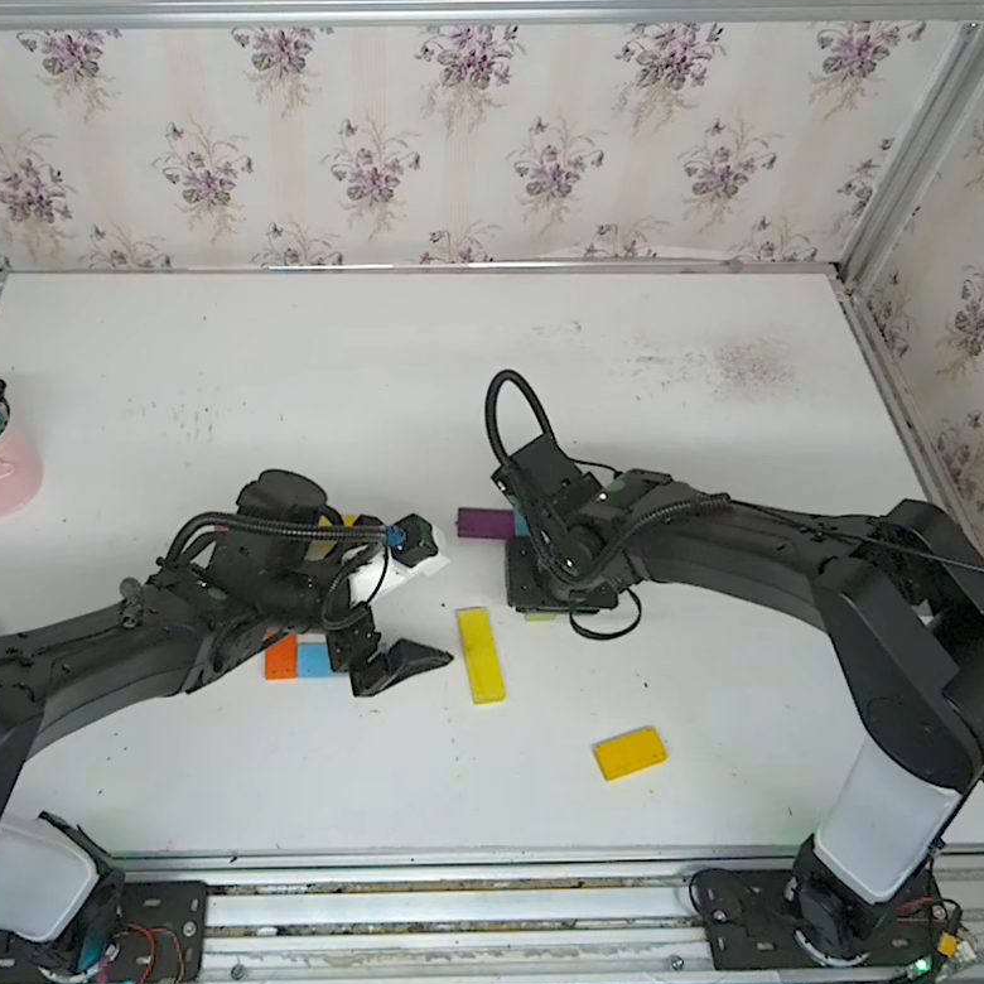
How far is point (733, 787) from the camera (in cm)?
83.0
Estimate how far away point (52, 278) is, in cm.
125.5
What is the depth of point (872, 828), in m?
0.595
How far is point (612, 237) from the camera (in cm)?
127.7
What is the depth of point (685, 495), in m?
0.656
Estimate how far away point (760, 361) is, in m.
1.147
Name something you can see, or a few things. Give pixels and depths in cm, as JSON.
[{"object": "yellow long block", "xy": [486, 671], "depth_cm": 88.4}, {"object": "yellow-orange block", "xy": [630, 753], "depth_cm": 83.9}, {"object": "pink pen cup", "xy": [0, 478], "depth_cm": 94.8}]
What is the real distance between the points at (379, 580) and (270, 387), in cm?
46.6
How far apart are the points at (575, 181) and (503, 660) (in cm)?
61.9
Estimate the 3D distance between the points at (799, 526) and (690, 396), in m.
0.565
